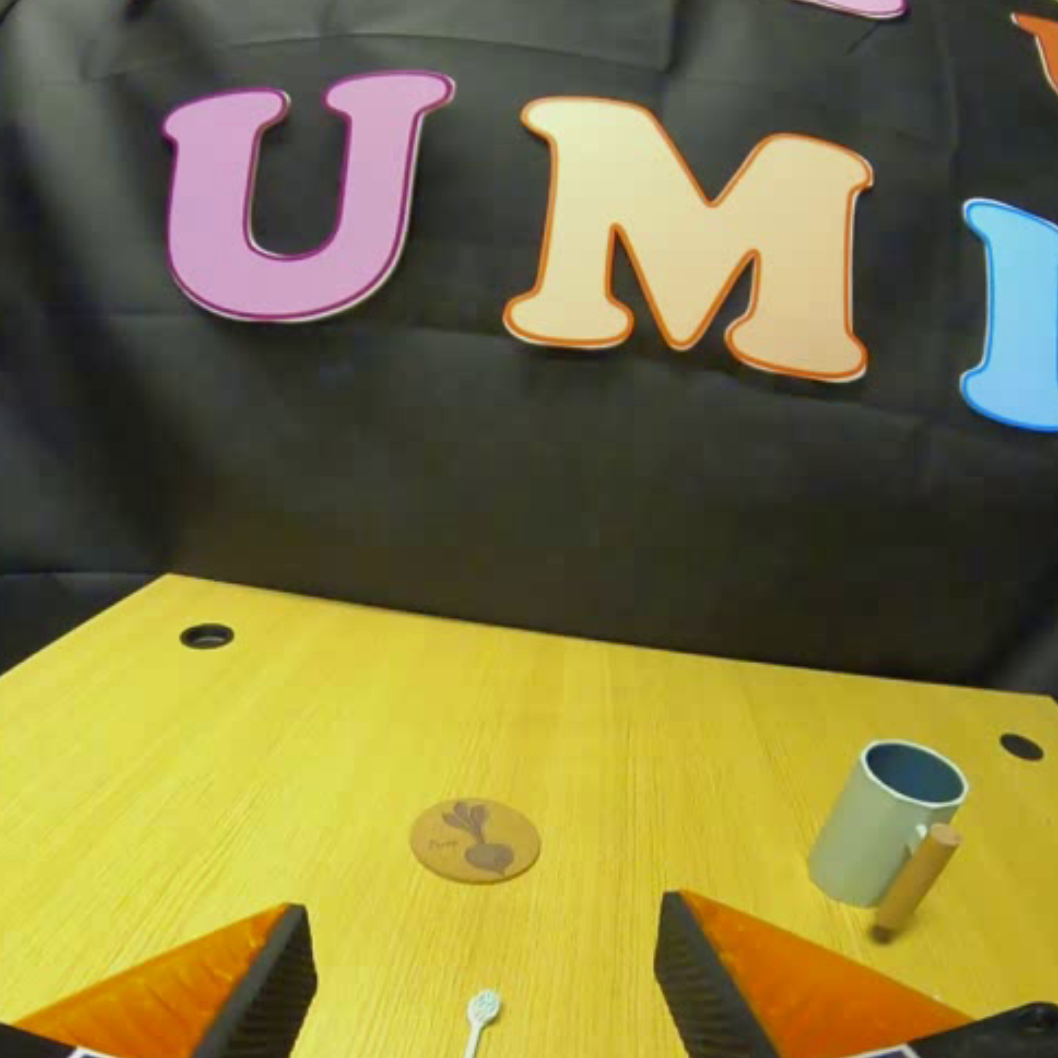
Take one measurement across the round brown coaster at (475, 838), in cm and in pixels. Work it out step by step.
Actual size ≈ 8.1 cm
Edge pixels: (409, 841), (541, 841)
Size in pixels = 541 - 409 = 132 px
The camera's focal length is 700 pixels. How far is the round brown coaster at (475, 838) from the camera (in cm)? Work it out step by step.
Depth = focal length · actual size / size in pixels = 700 · 8.1 / 132 = 43.0 cm
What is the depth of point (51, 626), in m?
0.712
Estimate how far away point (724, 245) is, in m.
0.526
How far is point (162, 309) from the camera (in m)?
0.597
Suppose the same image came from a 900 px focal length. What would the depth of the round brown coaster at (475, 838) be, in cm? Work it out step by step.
Depth = focal length · actual size / size in pixels = 900 · 8.1 / 132 = 55.2 cm
